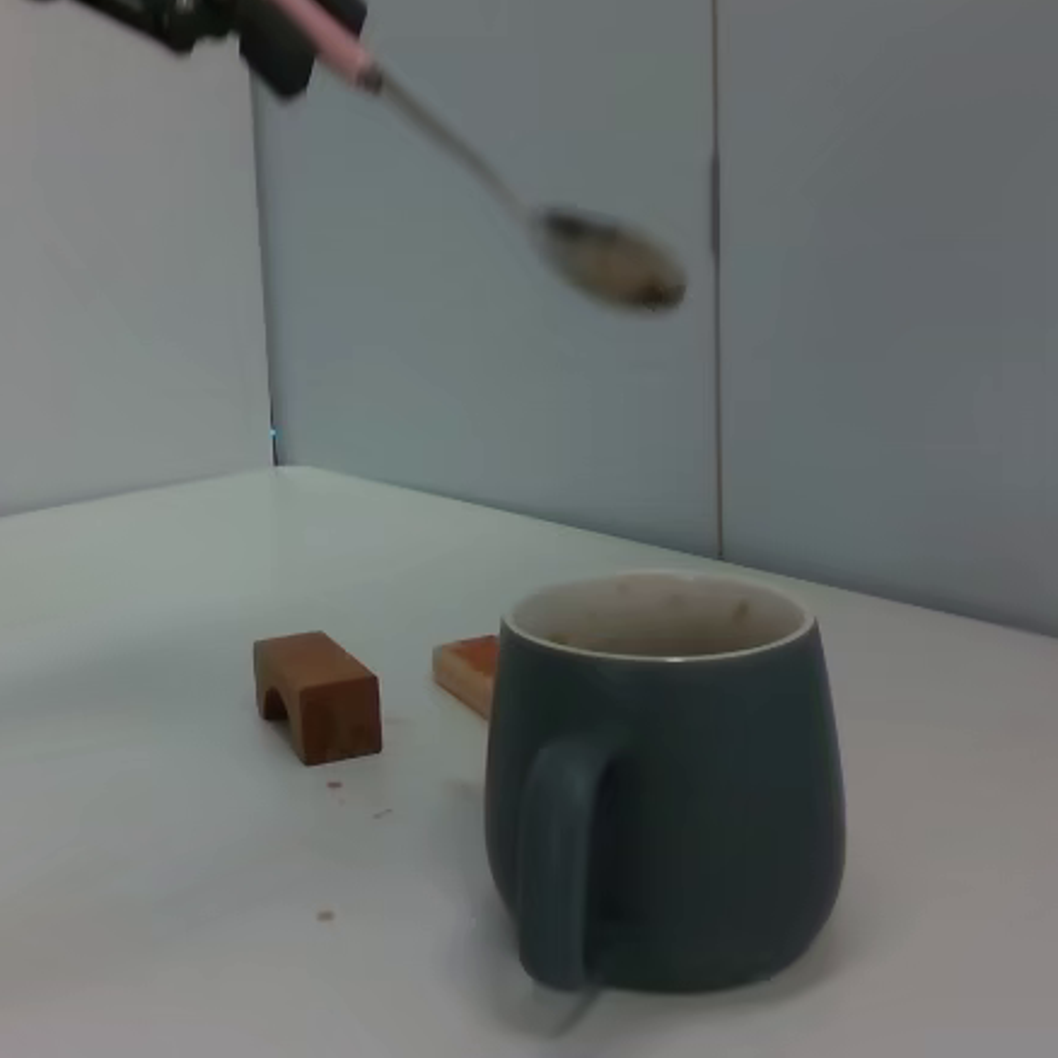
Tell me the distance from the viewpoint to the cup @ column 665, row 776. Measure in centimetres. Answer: 34.7 centimetres
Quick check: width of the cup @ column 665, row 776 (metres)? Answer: 0.088 metres
